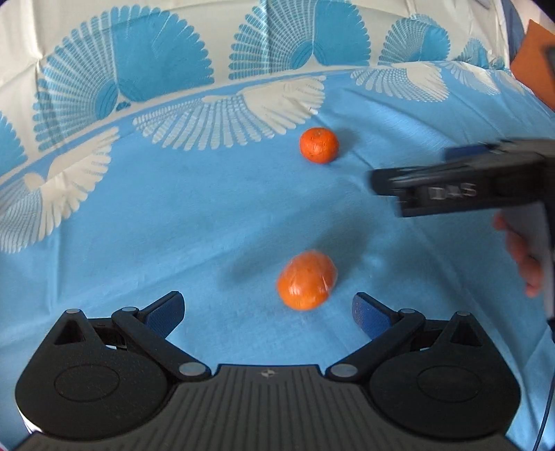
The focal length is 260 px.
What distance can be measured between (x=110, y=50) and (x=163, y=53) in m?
0.08

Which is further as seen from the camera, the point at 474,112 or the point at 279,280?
the point at 474,112

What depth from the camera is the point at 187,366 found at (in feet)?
0.20

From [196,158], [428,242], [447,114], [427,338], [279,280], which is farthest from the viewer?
[447,114]

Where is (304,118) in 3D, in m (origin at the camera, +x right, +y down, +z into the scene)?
(0.040, -0.135, 0.285)

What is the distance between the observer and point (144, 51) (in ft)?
0.82

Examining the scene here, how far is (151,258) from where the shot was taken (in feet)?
0.63

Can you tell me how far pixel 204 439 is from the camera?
0.121ft

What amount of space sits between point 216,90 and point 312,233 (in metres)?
0.27

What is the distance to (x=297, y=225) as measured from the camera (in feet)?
0.66

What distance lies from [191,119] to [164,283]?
21.7cm

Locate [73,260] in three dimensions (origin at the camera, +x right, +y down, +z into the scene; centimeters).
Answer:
(-18.8, 2.7, 19.2)

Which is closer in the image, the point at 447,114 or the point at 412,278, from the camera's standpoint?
the point at 412,278

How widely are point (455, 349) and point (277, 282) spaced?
0.378ft

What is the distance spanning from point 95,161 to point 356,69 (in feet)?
1.40

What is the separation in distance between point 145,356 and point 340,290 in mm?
135

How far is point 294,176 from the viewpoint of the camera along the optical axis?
0.757 feet

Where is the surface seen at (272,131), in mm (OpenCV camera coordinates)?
(2, -111, 272)

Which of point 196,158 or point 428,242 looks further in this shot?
point 196,158

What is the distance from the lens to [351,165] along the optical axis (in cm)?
23.6

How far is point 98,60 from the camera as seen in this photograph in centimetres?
22.6

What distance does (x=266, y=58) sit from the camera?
1.085 ft

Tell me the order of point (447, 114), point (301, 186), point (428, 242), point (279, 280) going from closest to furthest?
point (279, 280) → point (428, 242) → point (301, 186) → point (447, 114)
